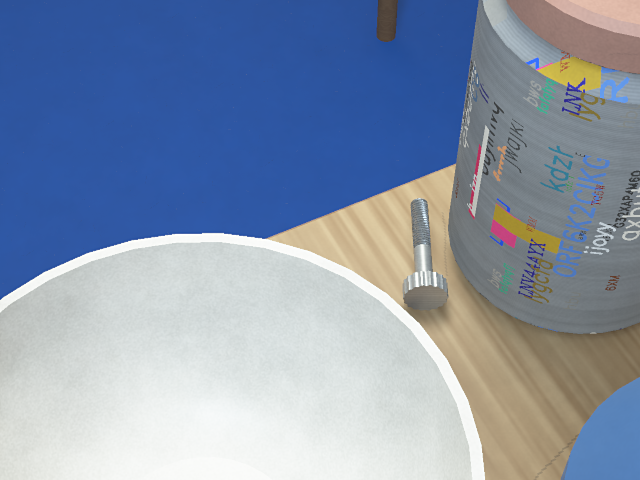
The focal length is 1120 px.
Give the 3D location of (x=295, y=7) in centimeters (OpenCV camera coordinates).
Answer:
(-3.6, -34.6, 166.2)

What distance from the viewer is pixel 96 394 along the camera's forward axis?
1.056ft

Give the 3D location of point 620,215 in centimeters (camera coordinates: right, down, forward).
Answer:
(8.1, -0.7, 30.1)

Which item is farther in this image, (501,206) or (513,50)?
(501,206)

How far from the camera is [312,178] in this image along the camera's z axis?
57.39 inches

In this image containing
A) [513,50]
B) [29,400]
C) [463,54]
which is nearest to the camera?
[513,50]

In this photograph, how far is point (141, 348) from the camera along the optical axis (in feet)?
1.065

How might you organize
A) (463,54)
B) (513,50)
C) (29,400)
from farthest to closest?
(463,54)
(29,400)
(513,50)

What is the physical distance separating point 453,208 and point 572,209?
6.1cm

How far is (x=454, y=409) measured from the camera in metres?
0.280

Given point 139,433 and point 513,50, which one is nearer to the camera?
point 513,50

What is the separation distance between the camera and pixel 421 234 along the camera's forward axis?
36.7cm

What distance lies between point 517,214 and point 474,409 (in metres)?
0.063

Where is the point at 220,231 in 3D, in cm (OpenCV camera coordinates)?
(-12.5, -1.1, 140.5)

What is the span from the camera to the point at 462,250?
356mm

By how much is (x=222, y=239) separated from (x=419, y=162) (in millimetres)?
1179

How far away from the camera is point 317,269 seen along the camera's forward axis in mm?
306

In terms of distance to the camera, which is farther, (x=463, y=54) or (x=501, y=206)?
(x=463, y=54)

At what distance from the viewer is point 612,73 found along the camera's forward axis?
268 mm

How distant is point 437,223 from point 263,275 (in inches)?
3.50

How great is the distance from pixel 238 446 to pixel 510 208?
0.105 meters

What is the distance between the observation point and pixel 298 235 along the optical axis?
0.380m

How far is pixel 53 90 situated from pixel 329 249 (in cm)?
125.9
